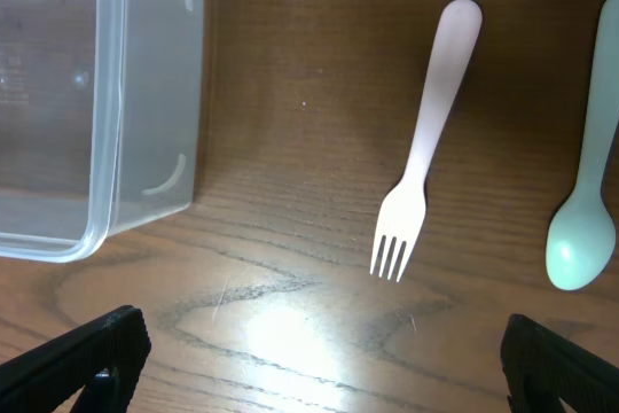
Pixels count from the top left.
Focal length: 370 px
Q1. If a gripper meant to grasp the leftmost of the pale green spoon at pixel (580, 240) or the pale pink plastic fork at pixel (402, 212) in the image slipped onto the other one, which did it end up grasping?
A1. The pale green spoon.

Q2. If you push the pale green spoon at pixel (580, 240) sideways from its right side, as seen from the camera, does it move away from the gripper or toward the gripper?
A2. Toward the gripper.

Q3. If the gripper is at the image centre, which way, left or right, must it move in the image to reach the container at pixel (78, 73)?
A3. Left.

